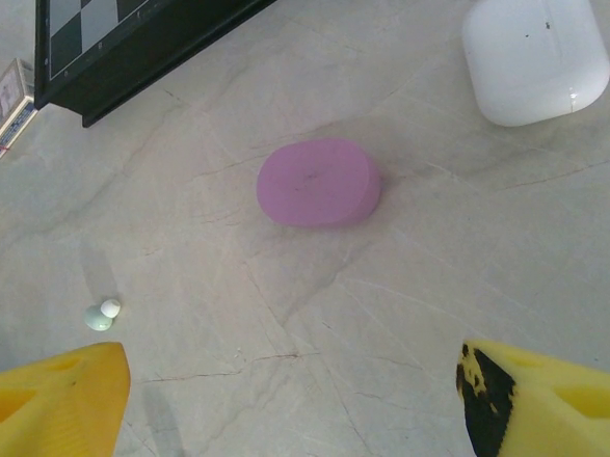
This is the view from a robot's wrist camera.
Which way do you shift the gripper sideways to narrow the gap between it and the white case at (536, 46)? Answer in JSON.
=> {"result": "right"}
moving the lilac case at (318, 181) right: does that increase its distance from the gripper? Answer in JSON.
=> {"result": true}
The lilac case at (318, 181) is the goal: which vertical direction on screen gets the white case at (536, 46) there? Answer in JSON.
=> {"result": "down"}
